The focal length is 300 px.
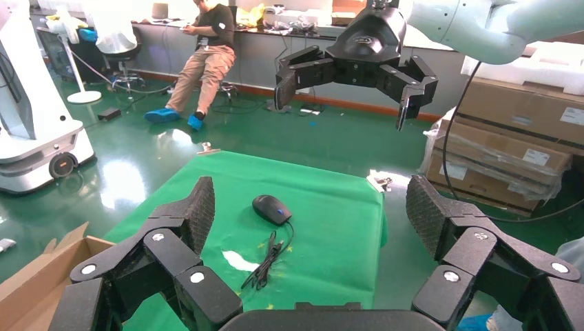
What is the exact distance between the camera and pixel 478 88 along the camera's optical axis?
1.632 m

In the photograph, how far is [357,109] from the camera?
3.368 metres

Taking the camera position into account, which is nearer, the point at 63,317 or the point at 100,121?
the point at 63,317

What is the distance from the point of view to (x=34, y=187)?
1.987 metres

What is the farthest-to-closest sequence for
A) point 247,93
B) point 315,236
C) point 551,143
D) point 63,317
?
1. point 247,93
2. point 551,143
3. point 315,236
4. point 63,317

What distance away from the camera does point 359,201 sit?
0.795 m

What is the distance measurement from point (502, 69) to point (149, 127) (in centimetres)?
279.8

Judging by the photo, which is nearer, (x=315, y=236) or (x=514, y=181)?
(x=315, y=236)

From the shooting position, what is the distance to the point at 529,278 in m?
0.091

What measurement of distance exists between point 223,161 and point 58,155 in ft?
6.034

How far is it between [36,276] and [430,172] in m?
2.019

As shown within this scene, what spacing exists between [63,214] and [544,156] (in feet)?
9.164

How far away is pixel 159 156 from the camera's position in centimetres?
243.3

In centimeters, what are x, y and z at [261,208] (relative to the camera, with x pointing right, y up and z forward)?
(-7.7, -9.6, 73.0)

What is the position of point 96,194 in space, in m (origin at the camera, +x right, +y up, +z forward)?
(-1.326, -0.168, 2.011)

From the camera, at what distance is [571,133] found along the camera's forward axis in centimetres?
151.2

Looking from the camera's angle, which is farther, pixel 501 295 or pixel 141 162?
pixel 141 162

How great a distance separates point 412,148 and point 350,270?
2.278 metres

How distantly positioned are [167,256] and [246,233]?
23.92 inches

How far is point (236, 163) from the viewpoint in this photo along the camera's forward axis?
93.0 centimetres

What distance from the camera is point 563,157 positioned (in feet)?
5.082

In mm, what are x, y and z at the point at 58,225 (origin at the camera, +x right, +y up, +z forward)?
(-1382, -334, 1753)

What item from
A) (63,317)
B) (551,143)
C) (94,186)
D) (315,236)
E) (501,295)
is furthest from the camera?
(94,186)
